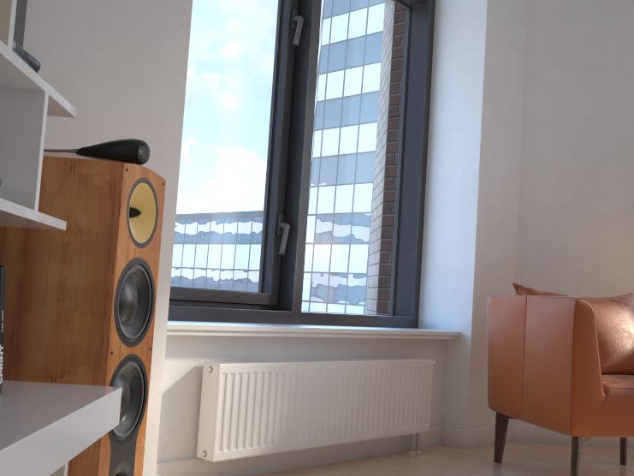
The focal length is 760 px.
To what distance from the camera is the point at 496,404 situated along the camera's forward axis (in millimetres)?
3539

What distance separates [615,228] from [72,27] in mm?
3279

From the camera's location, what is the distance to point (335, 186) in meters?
3.92

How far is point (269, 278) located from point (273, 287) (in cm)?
4

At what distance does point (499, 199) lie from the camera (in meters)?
4.22

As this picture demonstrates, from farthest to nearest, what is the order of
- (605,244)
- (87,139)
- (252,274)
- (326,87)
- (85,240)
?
1. (605,244)
2. (326,87)
3. (252,274)
4. (87,139)
5. (85,240)

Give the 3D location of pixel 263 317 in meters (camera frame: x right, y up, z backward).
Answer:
(-0.24, -0.35, -3.37)

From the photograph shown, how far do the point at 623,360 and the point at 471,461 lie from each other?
2.81ft

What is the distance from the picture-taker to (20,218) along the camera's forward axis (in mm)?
1432

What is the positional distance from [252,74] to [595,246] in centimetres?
224

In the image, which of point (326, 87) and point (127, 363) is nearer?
point (127, 363)

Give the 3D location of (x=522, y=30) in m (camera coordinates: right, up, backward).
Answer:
(1.20, 1.21, -4.43)

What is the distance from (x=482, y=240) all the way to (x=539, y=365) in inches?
42.2

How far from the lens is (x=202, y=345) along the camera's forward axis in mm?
2871

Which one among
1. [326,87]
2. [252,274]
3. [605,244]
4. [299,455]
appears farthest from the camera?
[605,244]

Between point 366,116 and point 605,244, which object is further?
point 605,244

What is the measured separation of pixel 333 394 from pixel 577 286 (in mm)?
1849

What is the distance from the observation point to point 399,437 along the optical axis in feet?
12.3

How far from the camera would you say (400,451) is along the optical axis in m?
3.75

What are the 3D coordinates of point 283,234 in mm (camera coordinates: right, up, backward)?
(-154, 18, -3495)

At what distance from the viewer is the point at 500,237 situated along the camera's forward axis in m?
4.22

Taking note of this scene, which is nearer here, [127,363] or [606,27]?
[127,363]

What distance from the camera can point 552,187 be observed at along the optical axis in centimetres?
440
